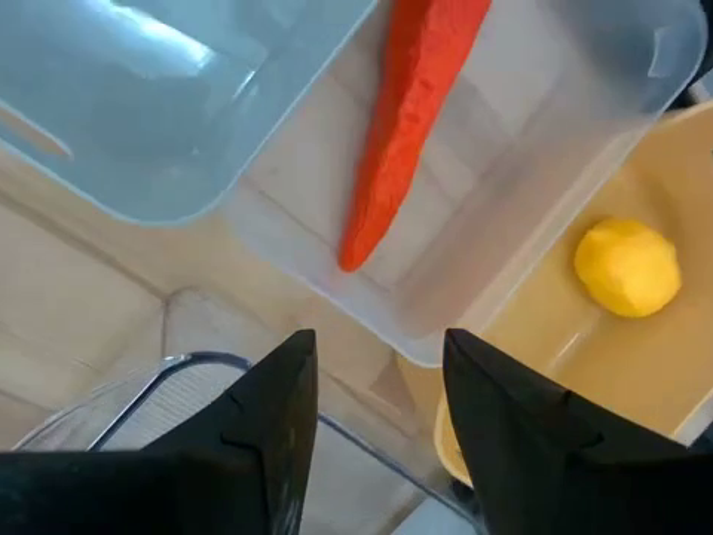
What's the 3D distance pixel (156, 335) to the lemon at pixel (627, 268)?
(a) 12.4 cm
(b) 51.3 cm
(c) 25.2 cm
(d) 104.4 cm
(c) 25.2 cm
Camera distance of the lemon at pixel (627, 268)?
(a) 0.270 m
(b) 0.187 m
(a) 0.270 m
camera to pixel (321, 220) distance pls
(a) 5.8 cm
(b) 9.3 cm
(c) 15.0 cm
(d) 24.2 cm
(d) 24.2 cm
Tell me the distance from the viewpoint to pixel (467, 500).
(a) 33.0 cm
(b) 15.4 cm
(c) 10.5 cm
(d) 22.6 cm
(a) 33.0 cm
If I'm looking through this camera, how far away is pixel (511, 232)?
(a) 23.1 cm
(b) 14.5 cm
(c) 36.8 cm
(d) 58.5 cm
(a) 23.1 cm
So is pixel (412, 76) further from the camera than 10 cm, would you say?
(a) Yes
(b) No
(a) Yes
